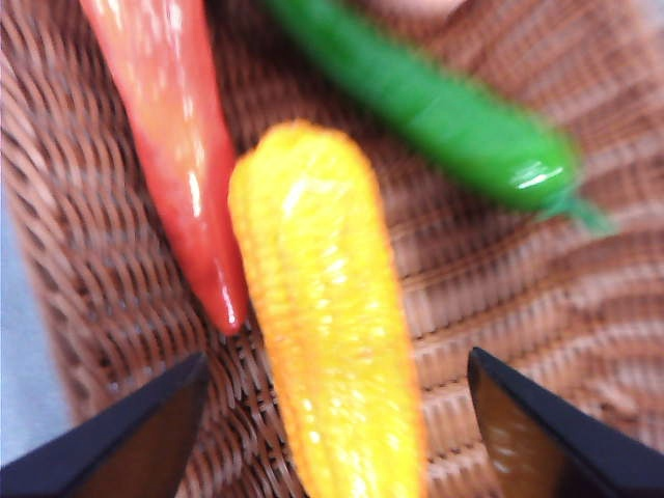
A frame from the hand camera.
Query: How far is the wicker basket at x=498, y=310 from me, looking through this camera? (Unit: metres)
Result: 0.186 metres
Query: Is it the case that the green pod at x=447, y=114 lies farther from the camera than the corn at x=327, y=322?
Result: yep
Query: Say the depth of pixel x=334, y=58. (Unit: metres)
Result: 0.177 metres
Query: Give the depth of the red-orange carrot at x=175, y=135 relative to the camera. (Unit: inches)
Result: 6.2 inches
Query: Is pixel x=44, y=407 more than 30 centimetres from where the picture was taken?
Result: nope
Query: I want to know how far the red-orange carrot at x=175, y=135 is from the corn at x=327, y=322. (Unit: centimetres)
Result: 8.1 centimetres
